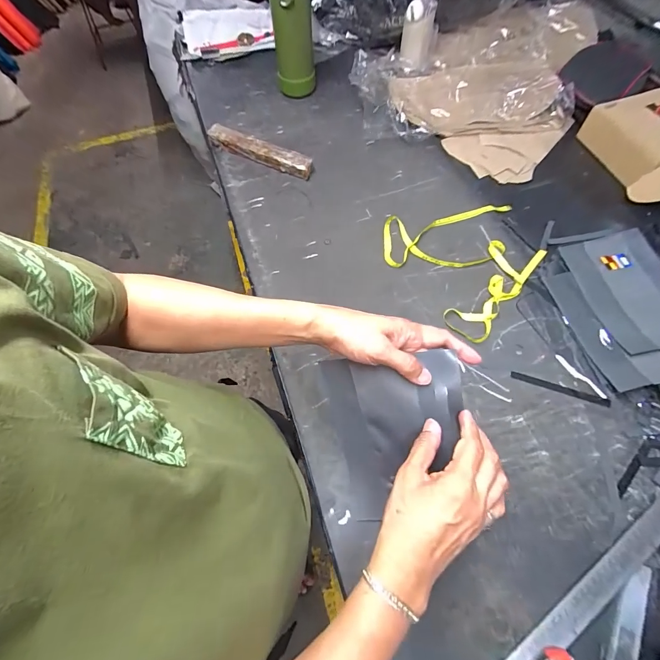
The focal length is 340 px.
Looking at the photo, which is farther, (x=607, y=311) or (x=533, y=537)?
(x=607, y=311)

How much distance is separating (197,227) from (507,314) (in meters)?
1.942

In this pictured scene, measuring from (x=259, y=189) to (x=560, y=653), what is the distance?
0.863 m

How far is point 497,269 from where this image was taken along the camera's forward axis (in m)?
0.639

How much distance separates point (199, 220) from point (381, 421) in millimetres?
1998

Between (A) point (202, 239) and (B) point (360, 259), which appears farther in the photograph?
(A) point (202, 239)

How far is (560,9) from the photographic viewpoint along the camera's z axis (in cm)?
106.1

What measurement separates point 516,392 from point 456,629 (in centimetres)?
31.6

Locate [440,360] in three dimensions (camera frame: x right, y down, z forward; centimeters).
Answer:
(11.4, 3.2, 35.6)

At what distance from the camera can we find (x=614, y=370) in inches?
20.82

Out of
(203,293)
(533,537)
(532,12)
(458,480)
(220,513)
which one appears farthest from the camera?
(532,12)

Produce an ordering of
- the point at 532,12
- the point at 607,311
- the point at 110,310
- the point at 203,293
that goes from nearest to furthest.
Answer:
1. the point at 110,310
2. the point at 203,293
3. the point at 607,311
4. the point at 532,12

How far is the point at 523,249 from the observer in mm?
665

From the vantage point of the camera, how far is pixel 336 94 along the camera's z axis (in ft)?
2.902

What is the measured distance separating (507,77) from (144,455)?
119.2 centimetres

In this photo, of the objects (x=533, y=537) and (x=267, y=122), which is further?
(x=267, y=122)

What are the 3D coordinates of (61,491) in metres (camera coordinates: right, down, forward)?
(-0.138, 0.083, 0.176)

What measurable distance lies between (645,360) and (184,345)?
665 millimetres

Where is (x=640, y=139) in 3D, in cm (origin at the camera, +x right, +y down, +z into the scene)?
(66.6, -40.8, 73.7)

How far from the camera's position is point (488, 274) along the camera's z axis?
2.092 ft

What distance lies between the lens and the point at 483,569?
0.431 m

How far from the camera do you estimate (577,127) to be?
0.839 meters

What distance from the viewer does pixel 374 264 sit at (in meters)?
0.650
